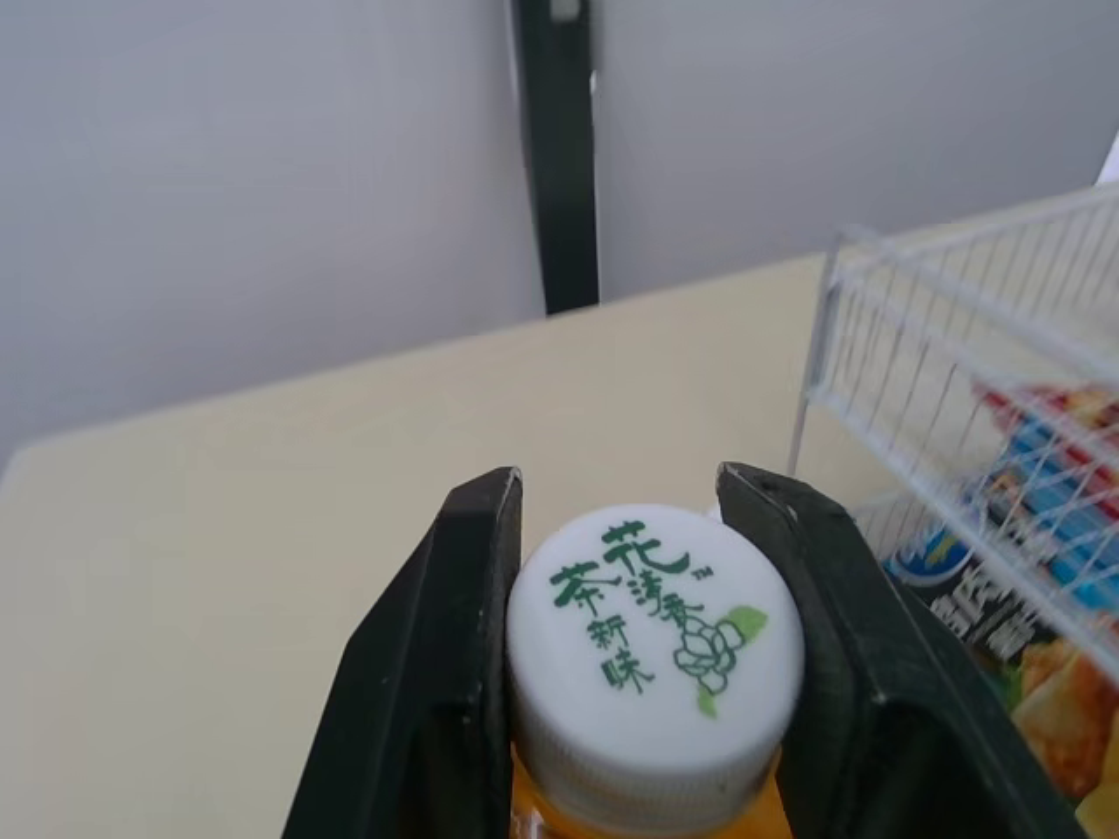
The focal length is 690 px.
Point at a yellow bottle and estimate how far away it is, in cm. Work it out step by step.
Pixel: (654, 645)
Opposite edges: (509, 672), (801, 672)
Span in the image = 801 - 509 = 292 px
True span ≈ 2.8 cm
Distance from the camera = focal length · true span / span in the image = 690 · 2.8 / 292 = 6.6 cm
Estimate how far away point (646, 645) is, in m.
0.07
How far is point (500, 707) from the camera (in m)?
0.07
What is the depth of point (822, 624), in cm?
6.4
